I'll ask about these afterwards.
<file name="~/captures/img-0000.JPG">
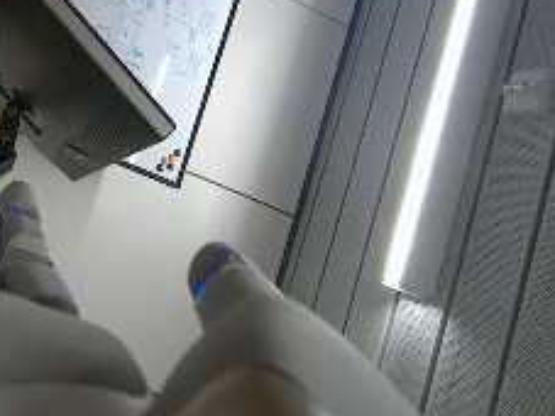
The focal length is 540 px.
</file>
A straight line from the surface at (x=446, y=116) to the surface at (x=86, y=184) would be 1.29 meters long.
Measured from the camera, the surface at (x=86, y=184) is 2.16 meters away.
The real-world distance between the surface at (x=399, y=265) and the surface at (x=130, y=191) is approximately 1.01 meters.
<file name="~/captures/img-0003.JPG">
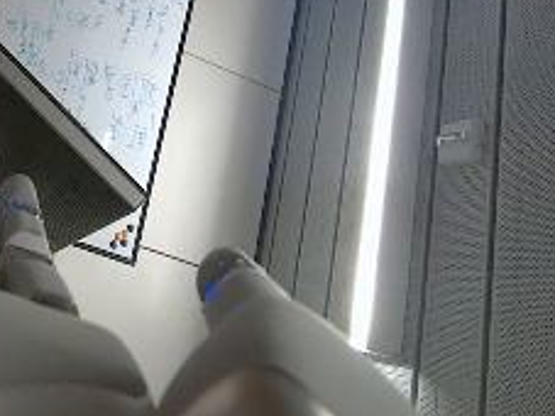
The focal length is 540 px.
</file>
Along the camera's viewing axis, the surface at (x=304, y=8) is 2.74 meters out.
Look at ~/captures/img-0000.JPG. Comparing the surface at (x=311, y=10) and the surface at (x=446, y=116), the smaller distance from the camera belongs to the surface at (x=446, y=116).
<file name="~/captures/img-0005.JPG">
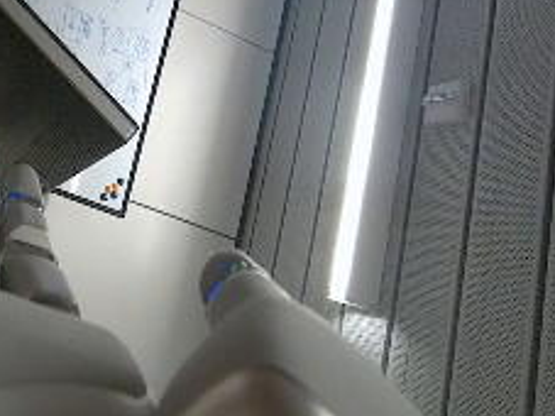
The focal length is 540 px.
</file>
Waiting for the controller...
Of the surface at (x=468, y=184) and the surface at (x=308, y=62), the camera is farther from the surface at (x=308, y=62).
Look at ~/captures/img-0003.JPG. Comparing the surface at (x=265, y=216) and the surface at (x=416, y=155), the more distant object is the surface at (x=265, y=216).
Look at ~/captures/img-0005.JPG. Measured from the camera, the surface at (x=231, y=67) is 2.57 meters away.
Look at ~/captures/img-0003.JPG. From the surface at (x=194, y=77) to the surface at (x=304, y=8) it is 0.64 meters.
